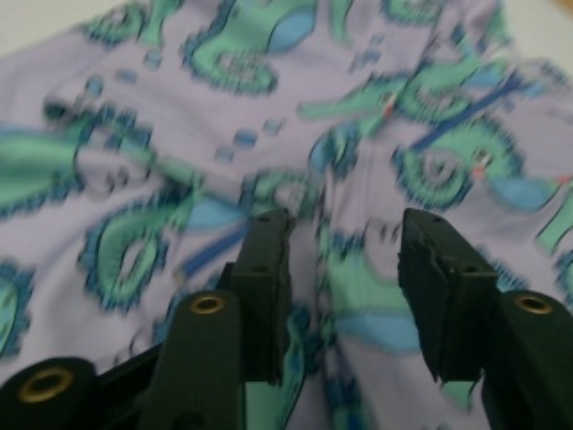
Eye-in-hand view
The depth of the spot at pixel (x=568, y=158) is 178 mm.
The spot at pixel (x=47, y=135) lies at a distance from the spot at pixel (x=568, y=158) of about 222 mm.
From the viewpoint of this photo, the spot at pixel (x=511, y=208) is 158 mm away.
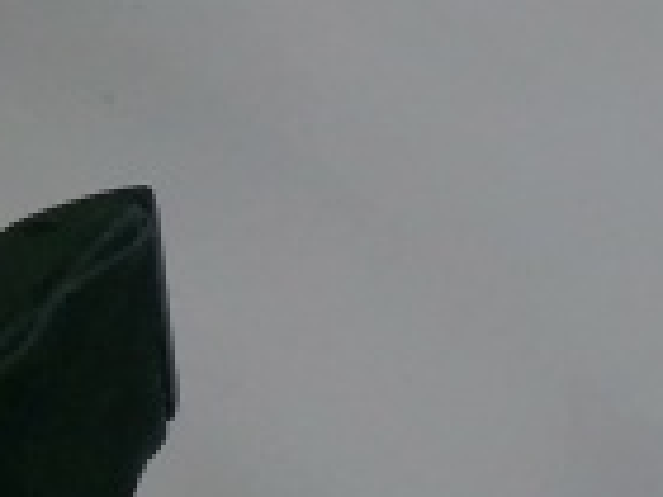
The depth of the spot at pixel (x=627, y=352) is 220 mm.
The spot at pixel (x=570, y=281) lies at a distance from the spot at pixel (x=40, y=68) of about 147 mm.
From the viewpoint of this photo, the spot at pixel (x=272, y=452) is 199 mm away.
